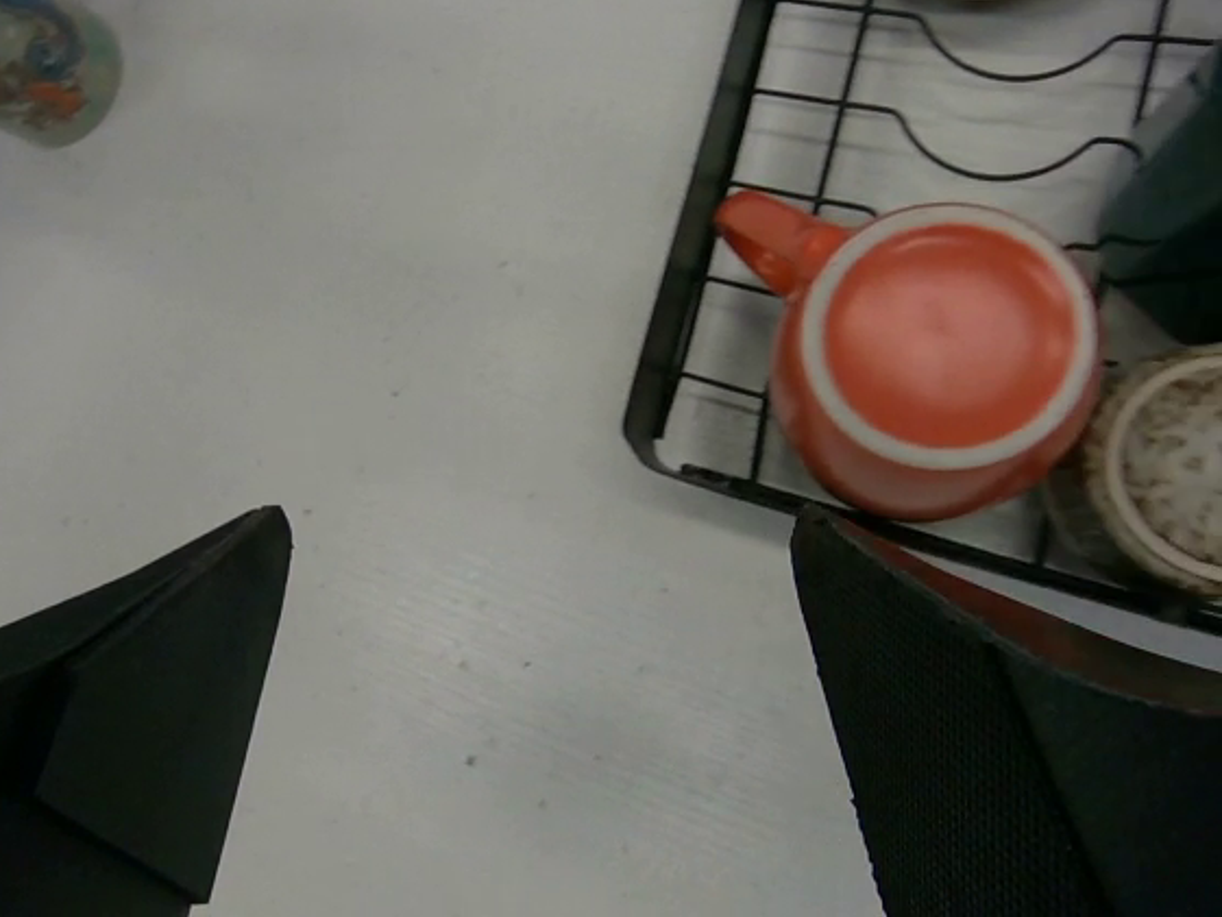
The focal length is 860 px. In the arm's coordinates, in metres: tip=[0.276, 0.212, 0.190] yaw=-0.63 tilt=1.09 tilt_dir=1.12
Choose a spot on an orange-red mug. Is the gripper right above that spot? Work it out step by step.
Orange-red mug: pixel (939, 353)
Going straight down, the gripper lands at: (698, 543)
Error right in the picture ≈ 0.073 m
Error up in the picture ≈ 0.034 m
Picture right, in the arm's axes = (cos(yaw), sin(yaw)) = (cos(-0.63), sin(-0.63)) = (0.808, -0.589)
Picture up, in the arm's axes = (-sin(yaw), cos(yaw)) = (0.589, 0.808)
Move = error right * picture right + error up * picture up = 0.073 * (0.808, -0.589) + 0.034 * (0.589, 0.808) = (0.079, -0.016) m
New position = tip + move = (0.276, 0.212) + (0.079, -0.016) = (0.355, 0.196) m
Length of the move = sqrt(0.079^2 + (-0.016)^2) = 0.081 m
Lined up (within 0.02 m)? 0.081 >= 0.02, so no
